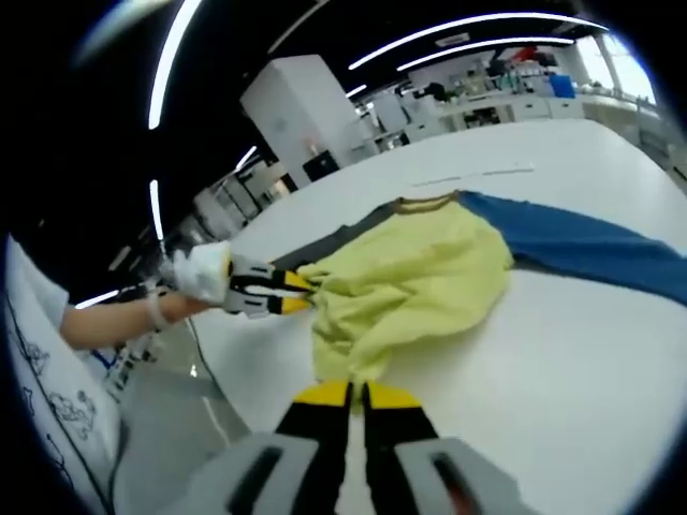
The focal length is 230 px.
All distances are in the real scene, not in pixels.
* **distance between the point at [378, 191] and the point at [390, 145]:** 2.368 m
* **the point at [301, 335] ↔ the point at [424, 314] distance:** 0.192 m
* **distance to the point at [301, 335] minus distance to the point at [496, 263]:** 0.096 m
